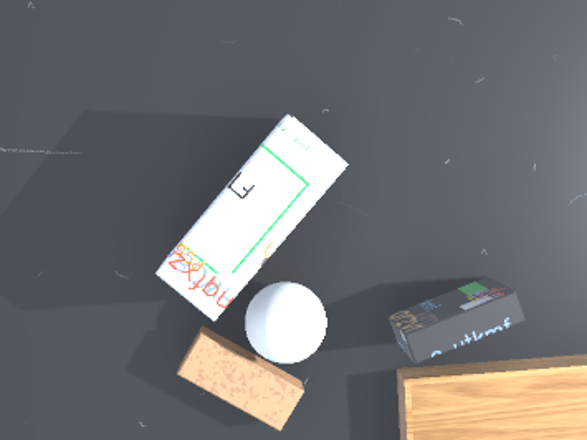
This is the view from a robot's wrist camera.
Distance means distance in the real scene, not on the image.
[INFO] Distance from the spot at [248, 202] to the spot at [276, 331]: 6.7 cm
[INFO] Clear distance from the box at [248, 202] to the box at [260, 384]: 1.7 cm
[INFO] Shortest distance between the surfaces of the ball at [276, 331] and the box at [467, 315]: 3.4 cm
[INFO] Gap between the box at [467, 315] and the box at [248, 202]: 7.3 cm
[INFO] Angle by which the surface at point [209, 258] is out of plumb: 90°
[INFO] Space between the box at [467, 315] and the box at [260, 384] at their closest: 5.4 cm
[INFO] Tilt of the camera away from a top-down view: 6°
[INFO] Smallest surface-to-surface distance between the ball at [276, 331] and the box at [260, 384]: 0.6 cm
